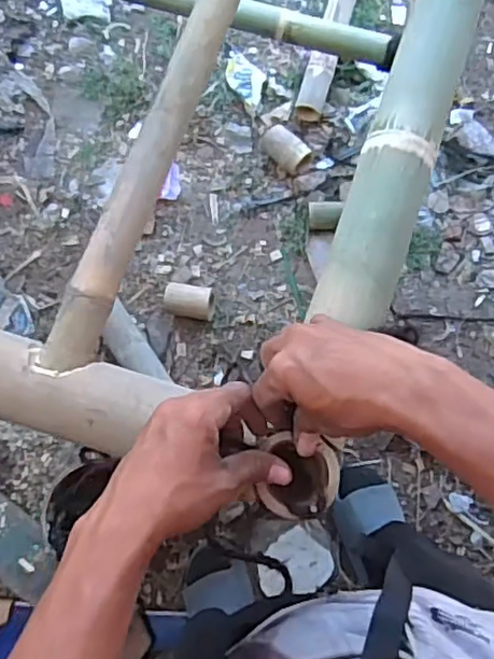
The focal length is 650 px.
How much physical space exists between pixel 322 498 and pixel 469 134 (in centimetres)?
123.7

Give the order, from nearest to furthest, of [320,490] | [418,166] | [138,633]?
[320,490] < [418,166] < [138,633]

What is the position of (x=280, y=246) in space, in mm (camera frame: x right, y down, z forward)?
(76, -190, 1458)

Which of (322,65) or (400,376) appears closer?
(400,376)

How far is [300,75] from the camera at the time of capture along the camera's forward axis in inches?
59.52

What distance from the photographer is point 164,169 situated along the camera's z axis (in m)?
0.60

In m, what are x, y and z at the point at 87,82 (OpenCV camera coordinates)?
(-0.391, -0.606, 1.558)

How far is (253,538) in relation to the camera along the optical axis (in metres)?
1.31

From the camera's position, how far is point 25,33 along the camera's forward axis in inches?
63.28

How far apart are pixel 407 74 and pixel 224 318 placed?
899mm

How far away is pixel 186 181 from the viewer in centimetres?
151.6

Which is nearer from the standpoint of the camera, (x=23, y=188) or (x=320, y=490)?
(x=320, y=490)

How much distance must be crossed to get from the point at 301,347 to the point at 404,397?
0.08 meters

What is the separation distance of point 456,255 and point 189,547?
84.6cm

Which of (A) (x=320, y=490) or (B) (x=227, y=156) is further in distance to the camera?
(B) (x=227, y=156)

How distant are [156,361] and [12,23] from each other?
98.0 centimetres

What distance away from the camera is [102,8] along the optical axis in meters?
1.58

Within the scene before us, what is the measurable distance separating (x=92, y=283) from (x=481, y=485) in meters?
0.36

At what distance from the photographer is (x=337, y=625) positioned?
48.9 cm

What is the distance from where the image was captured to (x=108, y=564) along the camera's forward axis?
40.4 centimetres

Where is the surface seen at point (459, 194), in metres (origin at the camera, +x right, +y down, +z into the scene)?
(0.495, -0.315, 1.479)

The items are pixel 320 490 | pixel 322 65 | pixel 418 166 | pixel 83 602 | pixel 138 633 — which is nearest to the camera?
pixel 83 602

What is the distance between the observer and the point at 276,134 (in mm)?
1466
